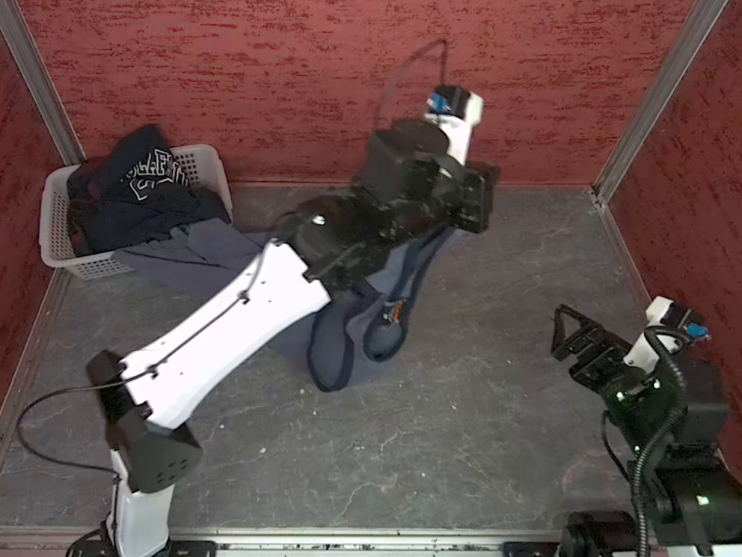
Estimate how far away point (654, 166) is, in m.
1.105
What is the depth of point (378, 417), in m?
0.899
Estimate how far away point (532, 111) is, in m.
1.107
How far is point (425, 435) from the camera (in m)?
0.883
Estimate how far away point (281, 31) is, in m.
0.967
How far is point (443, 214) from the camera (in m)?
0.549
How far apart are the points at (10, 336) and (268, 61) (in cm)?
69.2
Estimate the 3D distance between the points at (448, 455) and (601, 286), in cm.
48.6
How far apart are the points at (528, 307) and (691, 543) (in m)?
0.583
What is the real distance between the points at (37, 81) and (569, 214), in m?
1.130
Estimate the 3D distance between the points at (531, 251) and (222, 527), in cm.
78.1
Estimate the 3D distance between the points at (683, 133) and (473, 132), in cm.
70.5
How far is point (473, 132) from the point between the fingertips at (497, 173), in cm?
10.3
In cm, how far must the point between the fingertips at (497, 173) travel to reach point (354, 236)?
26.1
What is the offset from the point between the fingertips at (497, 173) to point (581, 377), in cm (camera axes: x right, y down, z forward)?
10.4, 24.5, 0.9
